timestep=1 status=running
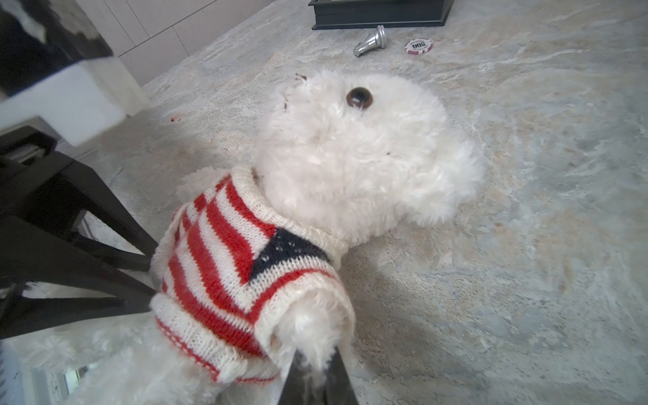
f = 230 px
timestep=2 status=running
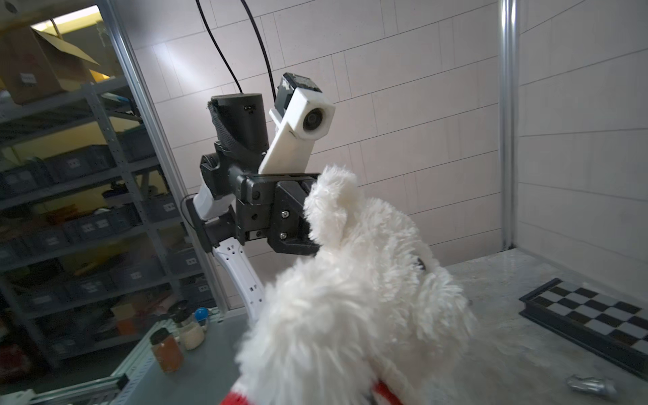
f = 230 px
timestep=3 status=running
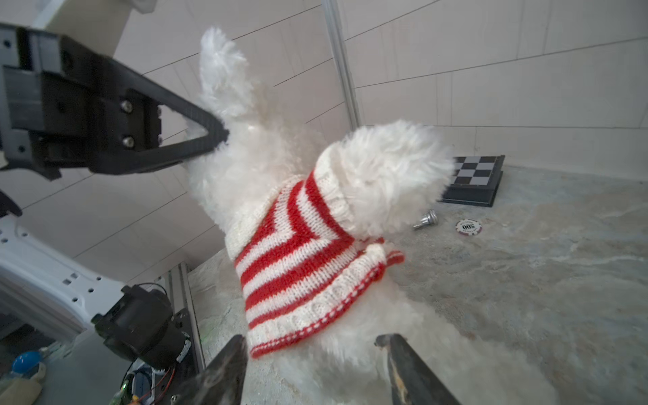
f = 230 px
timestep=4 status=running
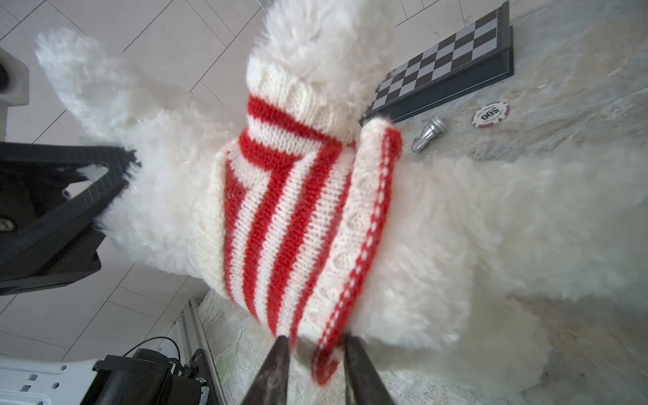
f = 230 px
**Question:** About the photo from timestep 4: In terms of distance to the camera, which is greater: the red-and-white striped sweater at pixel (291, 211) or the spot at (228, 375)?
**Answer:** the spot at (228, 375)

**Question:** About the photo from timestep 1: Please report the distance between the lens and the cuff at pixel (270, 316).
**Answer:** 9.1 centimeters

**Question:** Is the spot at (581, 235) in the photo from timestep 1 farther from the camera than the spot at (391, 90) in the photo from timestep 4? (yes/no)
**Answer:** no

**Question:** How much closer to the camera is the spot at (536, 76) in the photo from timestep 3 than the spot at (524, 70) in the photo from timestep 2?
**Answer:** 19.9 centimeters

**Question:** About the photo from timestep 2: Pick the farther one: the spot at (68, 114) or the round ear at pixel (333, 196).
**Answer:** the spot at (68, 114)

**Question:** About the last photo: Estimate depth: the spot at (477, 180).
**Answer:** 8.5 centimeters

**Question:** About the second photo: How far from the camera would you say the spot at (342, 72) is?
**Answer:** 67.5 centimeters

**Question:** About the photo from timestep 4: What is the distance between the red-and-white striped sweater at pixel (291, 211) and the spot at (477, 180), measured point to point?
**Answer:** 7.1 centimeters

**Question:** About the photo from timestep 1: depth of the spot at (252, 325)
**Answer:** 9.9 centimeters

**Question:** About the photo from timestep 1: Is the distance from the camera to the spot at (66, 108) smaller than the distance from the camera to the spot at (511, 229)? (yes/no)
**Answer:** yes

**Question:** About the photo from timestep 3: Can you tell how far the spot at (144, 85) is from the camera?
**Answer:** 14.5 centimeters

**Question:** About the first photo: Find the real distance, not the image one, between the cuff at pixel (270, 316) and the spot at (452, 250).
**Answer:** 16.6 centimeters

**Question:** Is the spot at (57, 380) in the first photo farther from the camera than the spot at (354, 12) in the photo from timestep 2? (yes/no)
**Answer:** no

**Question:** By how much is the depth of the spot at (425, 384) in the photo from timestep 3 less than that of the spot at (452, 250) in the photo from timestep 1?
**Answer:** 12.3 centimeters

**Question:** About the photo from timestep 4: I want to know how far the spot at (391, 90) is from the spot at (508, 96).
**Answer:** 18.9 centimeters

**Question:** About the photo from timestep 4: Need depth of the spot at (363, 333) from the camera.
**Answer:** 8.6 centimeters

